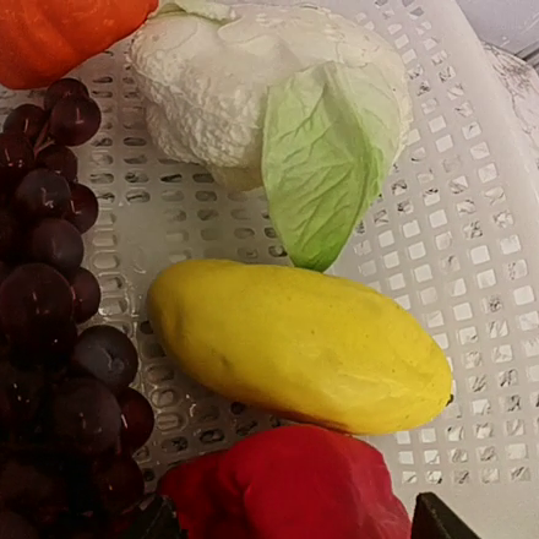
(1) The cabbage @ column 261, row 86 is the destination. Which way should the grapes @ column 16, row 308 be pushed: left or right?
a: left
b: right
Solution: b
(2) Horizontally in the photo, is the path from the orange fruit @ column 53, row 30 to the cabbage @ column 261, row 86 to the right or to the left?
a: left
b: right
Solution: b
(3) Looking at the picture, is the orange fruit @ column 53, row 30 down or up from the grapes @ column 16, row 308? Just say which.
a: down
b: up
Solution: b
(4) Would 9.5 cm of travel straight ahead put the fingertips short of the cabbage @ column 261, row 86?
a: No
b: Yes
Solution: a
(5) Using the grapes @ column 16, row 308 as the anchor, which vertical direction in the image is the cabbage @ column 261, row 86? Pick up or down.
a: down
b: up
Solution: b
